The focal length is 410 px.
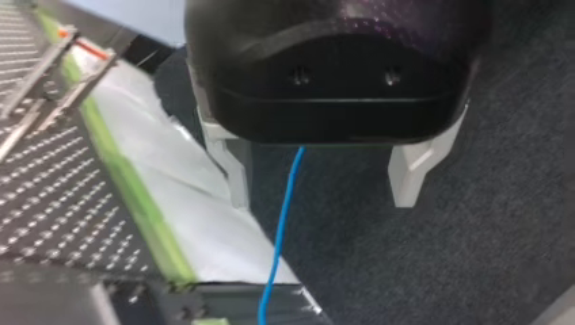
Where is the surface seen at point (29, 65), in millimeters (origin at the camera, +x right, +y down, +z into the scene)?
(-348, -145, 546)

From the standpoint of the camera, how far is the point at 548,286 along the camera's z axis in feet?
1.90

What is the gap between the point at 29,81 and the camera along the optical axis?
224mm

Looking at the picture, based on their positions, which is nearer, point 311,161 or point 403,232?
point 403,232

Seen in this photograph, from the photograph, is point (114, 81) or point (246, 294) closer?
point (246, 294)

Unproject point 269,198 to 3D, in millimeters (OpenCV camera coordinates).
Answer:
(-45, 45, 801)

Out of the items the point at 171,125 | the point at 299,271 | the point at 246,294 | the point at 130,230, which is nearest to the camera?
the point at 130,230

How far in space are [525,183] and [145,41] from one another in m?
1.24

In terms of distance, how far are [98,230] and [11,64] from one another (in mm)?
281

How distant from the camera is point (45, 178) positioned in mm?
392

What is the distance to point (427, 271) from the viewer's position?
0.64 meters

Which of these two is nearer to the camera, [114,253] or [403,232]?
[114,253]

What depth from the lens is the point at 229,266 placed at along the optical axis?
21.42 inches

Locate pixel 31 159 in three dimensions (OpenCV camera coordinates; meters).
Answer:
(-0.251, -0.016, 0.398)

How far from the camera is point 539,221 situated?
59.5cm

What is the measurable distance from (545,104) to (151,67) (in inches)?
45.16

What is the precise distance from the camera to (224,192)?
76.5 cm

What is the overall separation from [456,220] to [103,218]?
49.5 centimetres

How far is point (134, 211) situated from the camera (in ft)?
1.52

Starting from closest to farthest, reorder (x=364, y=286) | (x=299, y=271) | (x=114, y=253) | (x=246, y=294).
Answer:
(x=114, y=253), (x=246, y=294), (x=364, y=286), (x=299, y=271)

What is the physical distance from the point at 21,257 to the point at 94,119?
1.020 ft

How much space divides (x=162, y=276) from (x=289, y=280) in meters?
0.30

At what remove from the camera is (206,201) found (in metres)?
0.66
